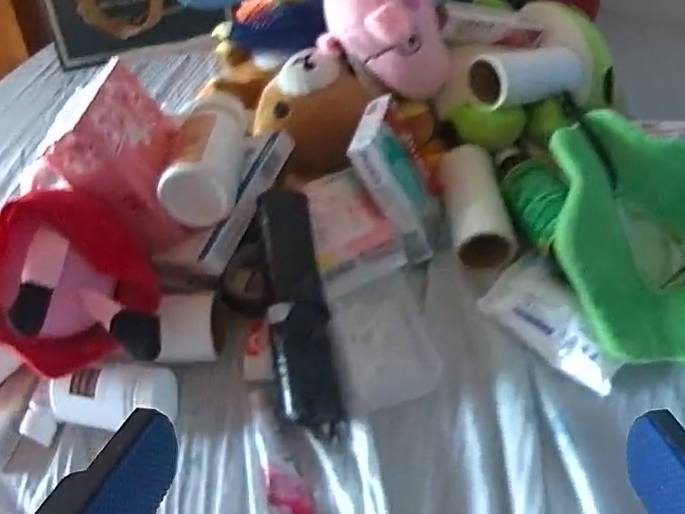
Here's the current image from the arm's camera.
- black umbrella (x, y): (x=303, y=310)
